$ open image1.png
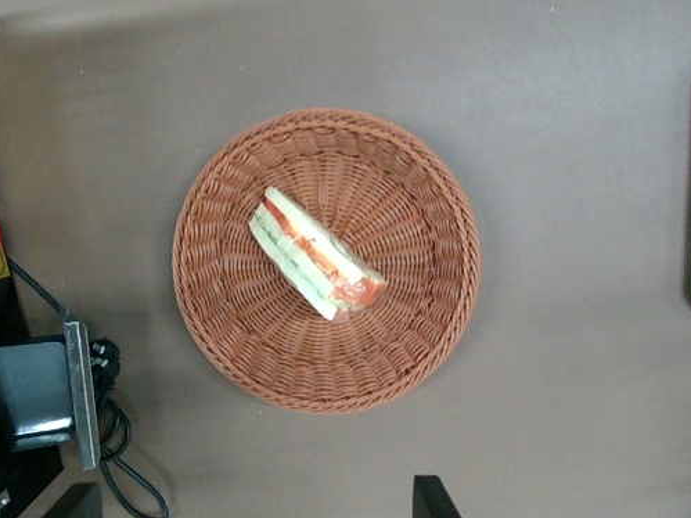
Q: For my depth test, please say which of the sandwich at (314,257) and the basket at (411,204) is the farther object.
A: basket
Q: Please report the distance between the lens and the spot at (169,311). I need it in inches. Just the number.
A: 22.5
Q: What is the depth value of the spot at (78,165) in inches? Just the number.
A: 21.6
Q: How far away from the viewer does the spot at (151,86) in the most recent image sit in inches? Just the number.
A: 21.2
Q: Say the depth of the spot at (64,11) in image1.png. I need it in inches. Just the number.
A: 20.8
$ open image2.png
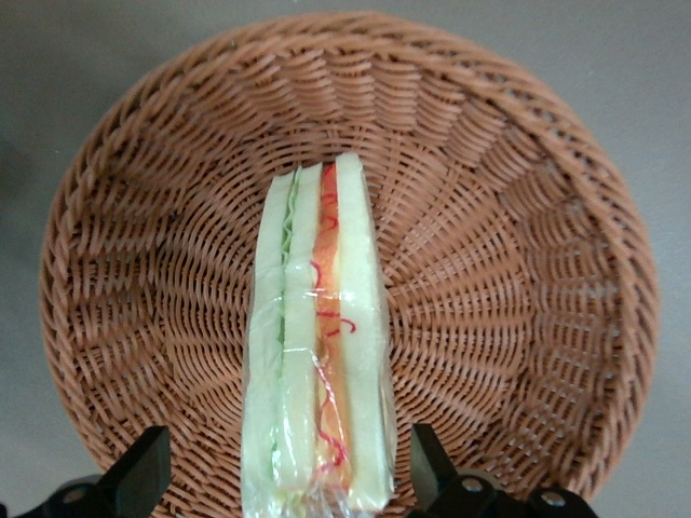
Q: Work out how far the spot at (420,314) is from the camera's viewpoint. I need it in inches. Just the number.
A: 9.1
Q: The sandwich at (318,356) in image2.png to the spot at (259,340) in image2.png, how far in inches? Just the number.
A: 1.0
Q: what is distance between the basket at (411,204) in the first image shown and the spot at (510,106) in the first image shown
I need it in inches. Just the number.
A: 5.3
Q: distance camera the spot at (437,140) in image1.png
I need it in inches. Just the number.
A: 21.5
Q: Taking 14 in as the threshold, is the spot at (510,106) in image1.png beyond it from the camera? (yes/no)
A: Yes
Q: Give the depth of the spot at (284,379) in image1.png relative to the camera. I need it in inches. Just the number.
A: 21.5
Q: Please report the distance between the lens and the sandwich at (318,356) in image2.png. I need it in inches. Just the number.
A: 6.1
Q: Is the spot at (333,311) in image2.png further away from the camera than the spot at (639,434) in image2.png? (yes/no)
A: No
